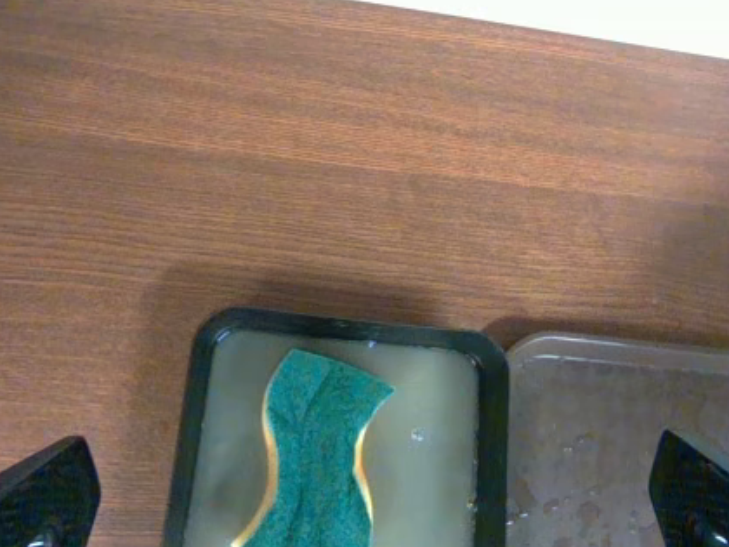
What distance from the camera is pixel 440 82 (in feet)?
1.453

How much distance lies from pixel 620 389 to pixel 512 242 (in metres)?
0.128

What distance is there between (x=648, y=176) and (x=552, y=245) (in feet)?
0.362

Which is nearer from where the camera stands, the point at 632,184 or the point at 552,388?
the point at 552,388

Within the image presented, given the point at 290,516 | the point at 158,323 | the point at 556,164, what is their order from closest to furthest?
the point at 290,516
the point at 158,323
the point at 556,164

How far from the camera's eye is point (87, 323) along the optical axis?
0.355 meters

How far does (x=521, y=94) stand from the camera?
0.451m

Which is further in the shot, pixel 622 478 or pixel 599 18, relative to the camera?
pixel 599 18

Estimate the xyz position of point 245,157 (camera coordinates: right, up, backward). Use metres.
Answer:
(-0.084, 0.083, -0.402)

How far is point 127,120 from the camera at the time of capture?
39.7 cm

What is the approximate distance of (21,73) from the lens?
39.5 cm

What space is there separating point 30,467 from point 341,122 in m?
0.369

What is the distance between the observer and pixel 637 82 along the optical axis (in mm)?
472

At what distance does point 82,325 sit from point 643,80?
1.560 feet

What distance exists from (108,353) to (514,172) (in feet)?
1.022

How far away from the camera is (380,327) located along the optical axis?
13.95 inches

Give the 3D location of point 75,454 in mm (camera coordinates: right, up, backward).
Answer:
(-46, -29, -91)

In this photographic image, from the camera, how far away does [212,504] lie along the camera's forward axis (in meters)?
0.332

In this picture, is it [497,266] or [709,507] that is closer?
[709,507]

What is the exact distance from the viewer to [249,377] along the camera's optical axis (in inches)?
13.96

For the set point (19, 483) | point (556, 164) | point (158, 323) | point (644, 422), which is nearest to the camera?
point (19, 483)

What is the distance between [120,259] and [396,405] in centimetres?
20.2

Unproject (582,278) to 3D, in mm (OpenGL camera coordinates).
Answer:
(162, -4, -413)
